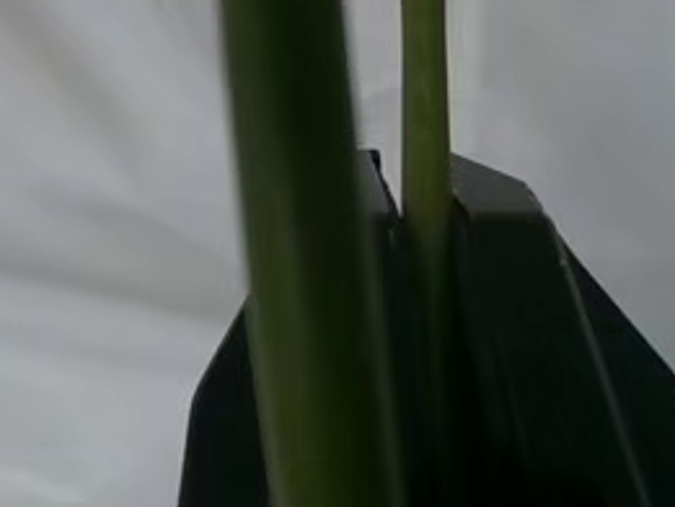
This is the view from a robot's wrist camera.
The spot at pixel (495, 68) — depth? 21.6 centimeters.
Between the spot at pixel (159, 153) and the spot at pixel (541, 441), how far is it? 18.7 centimeters.
What's the depth of the spot at pixel (159, 153) in this frame? 24.0 centimeters.
Guess how far the spot at pixel (580, 288) is from the lens. 7.2 centimeters.
Report the depth value at the spot at pixel (479, 244). 7.3 centimeters.
Depth reading at the spot at pixel (645, 415)? 6.6 centimeters.
